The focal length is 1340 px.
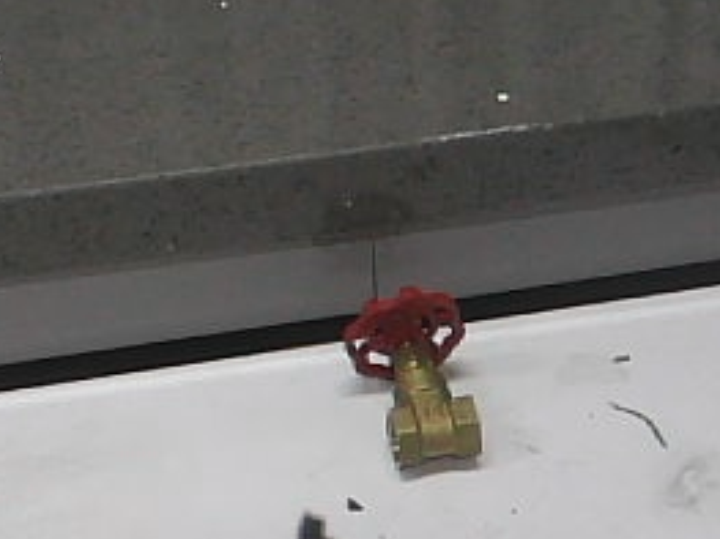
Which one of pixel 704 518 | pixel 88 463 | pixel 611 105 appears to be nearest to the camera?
pixel 704 518

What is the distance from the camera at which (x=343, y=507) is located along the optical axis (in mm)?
515

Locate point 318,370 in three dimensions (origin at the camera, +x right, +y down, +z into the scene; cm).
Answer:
(-1.8, 4.5, 59.4)

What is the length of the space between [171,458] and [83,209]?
110mm

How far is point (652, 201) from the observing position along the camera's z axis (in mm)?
612

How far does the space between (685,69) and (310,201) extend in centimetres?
17.9

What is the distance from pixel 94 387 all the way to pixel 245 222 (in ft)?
0.33

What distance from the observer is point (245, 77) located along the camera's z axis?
63.6 centimetres

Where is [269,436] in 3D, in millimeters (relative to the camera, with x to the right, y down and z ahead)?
(-38, 70, 556)

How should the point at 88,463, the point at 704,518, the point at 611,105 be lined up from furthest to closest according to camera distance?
1. the point at 611,105
2. the point at 88,463
3. the point at 704,518

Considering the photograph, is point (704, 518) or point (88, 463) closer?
point (704, 518)

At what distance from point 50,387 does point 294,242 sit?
0.419 ft

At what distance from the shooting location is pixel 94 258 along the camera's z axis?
570 millimetres

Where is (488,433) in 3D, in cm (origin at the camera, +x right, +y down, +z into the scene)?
(5.3, 6.7, 55.1)

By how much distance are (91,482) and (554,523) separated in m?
0.18

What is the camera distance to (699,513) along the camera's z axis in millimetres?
502

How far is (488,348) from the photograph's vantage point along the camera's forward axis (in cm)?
60.3

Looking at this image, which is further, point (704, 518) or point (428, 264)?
point (428, 264)

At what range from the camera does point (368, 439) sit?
55.1 cm

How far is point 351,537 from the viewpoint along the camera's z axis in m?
0.50

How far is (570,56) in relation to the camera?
0.64m

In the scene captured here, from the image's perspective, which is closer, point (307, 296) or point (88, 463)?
point (88, 463)

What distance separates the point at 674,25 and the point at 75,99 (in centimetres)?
28.5
